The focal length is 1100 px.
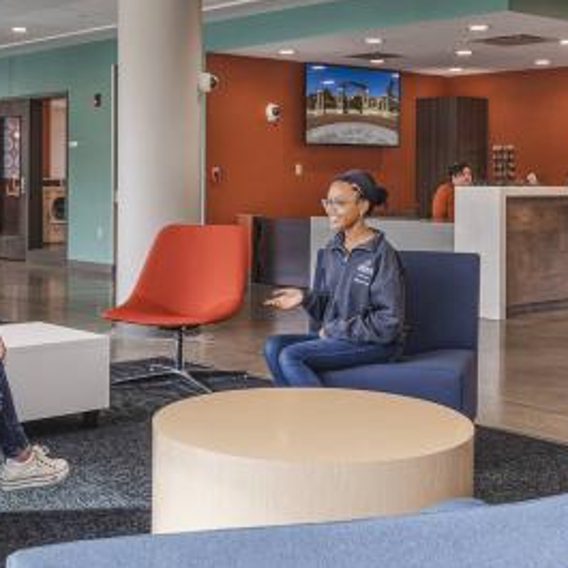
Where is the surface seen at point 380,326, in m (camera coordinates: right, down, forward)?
(0.38, 0.16, 4.47)

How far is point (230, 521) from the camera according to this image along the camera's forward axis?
9.66ft

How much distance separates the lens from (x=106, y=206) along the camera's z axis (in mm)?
13560

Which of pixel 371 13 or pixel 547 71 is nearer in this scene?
pixel 371 13

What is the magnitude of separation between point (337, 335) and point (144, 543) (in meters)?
3.53

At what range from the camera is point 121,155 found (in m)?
7.93

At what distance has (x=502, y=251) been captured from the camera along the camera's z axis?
374 inches

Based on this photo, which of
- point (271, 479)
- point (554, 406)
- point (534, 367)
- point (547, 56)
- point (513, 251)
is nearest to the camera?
point (271, 479)

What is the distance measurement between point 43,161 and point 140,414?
1070 centimetres

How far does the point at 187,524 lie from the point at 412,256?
90.2 inches

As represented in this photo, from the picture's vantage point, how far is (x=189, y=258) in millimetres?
6401

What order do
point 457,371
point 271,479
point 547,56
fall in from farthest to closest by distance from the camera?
point 547,56
point 457,371
point 271,479

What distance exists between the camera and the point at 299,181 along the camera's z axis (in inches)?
560

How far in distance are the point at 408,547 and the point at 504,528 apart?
103 mm

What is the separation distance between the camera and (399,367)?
445 cm

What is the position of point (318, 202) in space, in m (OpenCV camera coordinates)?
(0.45, -1.09, 14.56)

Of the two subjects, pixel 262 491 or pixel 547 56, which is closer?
pixel 262 491

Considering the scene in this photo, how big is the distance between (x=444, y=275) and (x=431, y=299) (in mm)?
119

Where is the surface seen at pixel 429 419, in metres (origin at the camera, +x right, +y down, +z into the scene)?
(0.44, 0.40, 3.43)

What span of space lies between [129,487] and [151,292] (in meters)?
2.24

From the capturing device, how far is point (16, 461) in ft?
13.7

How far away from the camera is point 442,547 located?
105 cm

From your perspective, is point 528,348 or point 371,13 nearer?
point 528,348
